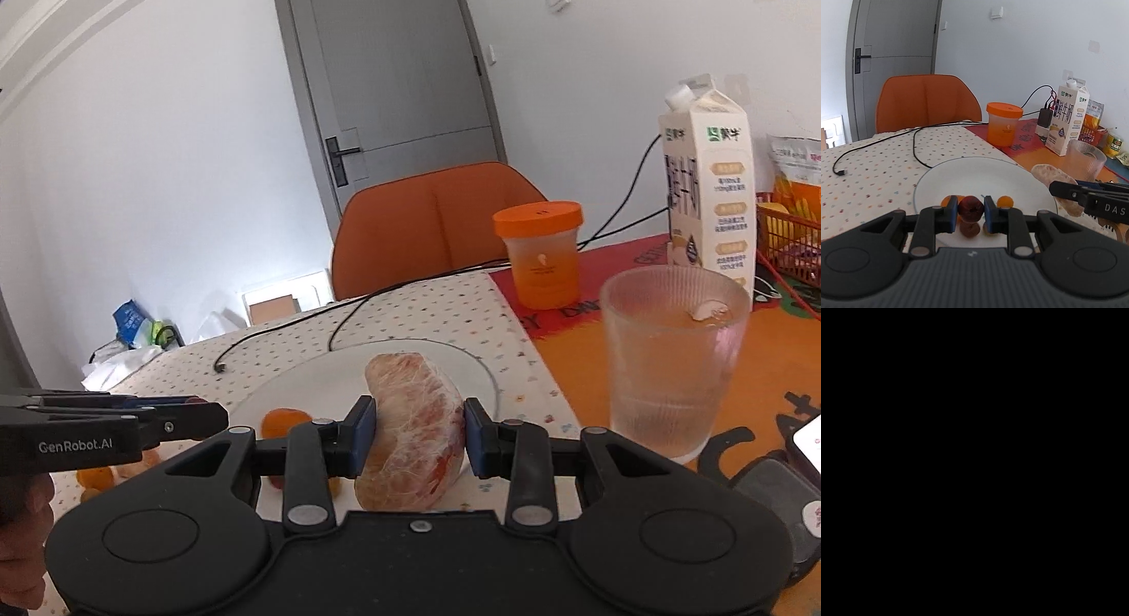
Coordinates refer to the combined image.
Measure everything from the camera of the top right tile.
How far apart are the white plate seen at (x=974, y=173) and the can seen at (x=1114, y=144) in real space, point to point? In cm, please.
Best guess: 57.6 centimetres.
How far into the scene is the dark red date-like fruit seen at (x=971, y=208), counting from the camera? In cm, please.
I'd say 13.3 centimetres.
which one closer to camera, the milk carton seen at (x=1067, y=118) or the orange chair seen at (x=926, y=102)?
The milk carton is closest.
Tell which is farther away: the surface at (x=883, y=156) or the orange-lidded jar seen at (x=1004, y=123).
The orange-lidded jar seen at (x=1004, y=123), by depth.
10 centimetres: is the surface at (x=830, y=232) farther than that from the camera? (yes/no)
Yes.
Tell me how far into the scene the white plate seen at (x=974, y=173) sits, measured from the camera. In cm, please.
32.0 centimetres from the camera.
